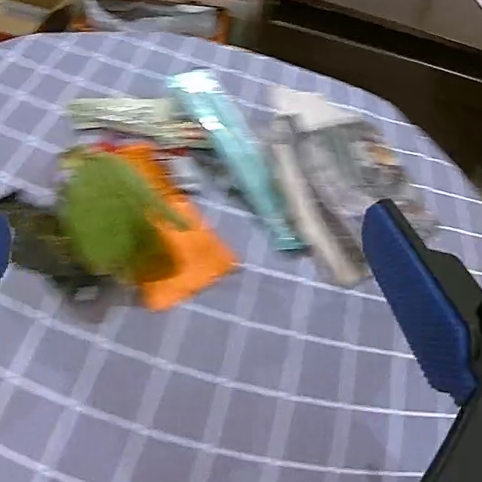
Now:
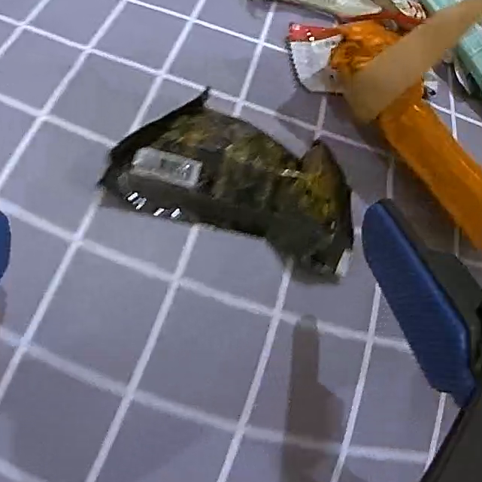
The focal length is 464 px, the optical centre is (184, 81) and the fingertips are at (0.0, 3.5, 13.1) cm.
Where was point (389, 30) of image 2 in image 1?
[163, 151]
